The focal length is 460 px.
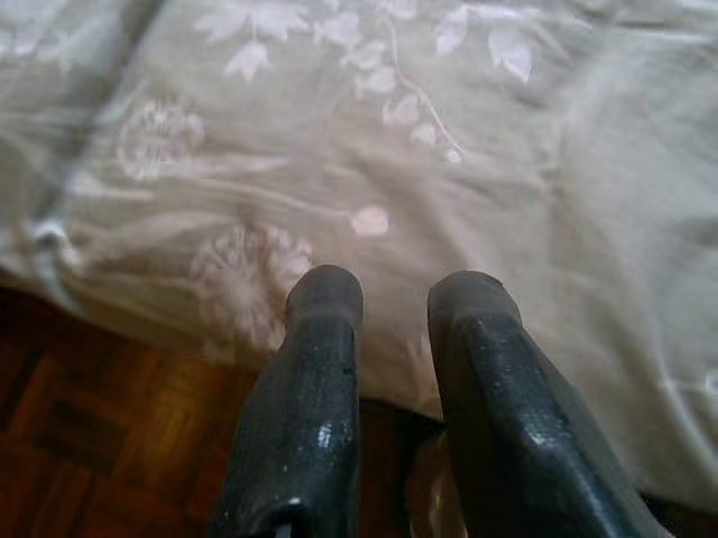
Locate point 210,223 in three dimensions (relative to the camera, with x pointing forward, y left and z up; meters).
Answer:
(0.288, 0.094, 0.031)

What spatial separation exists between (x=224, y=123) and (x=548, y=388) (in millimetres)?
284

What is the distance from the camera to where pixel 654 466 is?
0.878 ft

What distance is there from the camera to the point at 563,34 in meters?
0.299

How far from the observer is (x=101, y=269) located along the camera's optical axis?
30.2cm

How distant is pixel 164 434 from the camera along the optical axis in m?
0.723

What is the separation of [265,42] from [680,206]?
28.8 cm

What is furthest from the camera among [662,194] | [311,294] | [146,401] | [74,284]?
[146,401]

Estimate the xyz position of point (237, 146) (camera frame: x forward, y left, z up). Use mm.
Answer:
(292, 78, 82)

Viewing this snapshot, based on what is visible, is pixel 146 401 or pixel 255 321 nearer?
pixel 255 321

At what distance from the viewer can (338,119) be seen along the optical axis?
0.293m

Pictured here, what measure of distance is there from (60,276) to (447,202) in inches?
10.44

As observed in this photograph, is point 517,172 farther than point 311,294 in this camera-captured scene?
Yes

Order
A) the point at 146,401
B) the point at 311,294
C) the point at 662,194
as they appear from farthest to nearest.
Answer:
the point at 146,401 → the point at 662,194 → the point at 311,294

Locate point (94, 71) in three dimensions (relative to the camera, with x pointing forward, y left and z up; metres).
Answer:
(0.301, 0.177, 0.136)

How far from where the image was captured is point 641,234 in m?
0.268

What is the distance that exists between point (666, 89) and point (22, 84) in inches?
16.73

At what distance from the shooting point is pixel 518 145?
28.5 cm

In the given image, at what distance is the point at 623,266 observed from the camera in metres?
0.266

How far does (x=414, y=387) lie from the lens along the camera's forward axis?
288 mm

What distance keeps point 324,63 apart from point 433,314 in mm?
257

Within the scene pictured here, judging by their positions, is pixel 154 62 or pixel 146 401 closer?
pixel 154 62

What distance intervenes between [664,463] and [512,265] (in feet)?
0.487
